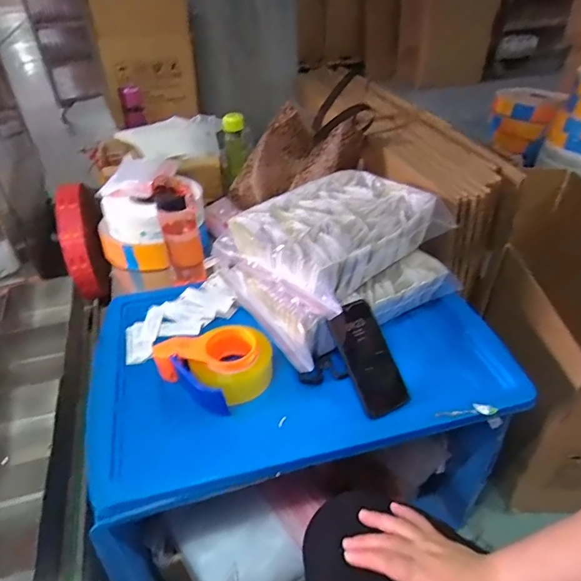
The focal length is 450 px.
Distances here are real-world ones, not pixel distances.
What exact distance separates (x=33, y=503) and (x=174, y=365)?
11.73 inches

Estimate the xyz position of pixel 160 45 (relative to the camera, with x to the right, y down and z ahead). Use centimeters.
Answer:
(-43.9, -82.6, 150.5)

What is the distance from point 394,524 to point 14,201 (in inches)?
59.51

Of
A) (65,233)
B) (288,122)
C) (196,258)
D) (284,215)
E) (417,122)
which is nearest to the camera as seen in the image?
(284,215)

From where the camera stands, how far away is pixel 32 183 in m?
1.694

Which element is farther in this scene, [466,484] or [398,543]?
[466,484]

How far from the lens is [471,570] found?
43.2 cm

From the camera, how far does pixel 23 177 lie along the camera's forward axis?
62.56 inches

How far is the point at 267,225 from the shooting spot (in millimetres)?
706

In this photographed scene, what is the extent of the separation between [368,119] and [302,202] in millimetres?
517

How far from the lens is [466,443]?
81.9 cm

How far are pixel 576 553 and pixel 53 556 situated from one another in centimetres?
60.9

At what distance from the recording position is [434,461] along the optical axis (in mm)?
877

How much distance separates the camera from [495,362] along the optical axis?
72.5 cm

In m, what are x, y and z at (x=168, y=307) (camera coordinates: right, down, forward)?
(-0.227, 0.031, 0.831)

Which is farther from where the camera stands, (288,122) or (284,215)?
(288,122)

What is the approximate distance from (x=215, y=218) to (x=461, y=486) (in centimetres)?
81.3

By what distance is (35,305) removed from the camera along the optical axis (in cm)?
108.7

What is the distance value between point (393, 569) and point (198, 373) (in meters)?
0.364

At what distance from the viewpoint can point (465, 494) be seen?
89.4 cm

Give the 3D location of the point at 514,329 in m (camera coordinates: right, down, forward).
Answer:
(0.491, 0.086, 0.980)

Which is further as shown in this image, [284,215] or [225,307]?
[225,307]

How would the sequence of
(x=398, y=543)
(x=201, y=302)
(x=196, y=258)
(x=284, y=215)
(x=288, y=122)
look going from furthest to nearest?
1. (x=288, y=122)
2. (x=196, y=258)
3. (x=201, y=302)
4. (x=284, y=215)
5. (x=398, y=543)
